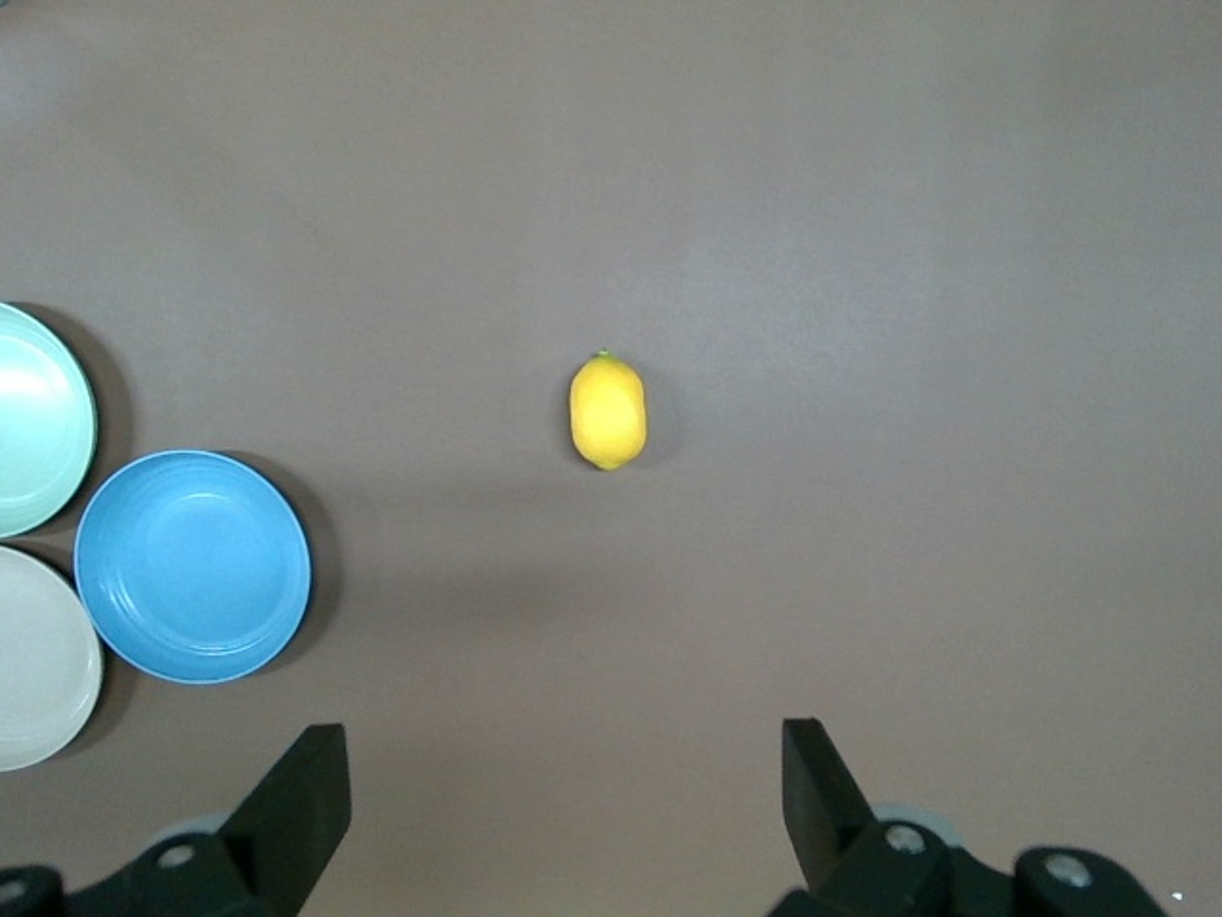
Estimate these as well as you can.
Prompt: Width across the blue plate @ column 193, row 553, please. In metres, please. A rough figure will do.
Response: Around 0.19 metres, I'd say.

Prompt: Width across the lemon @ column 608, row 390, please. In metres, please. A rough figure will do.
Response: Around 0.05 metres, I'd say.

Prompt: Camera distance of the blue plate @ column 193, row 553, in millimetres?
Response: The blue plate @ column 193, row 553 sits about 617 millimetres away.

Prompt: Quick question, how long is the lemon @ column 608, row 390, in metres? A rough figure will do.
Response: I'd say 0.09 metres.

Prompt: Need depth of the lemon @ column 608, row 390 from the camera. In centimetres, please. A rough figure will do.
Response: Depth: 55 centimetres.

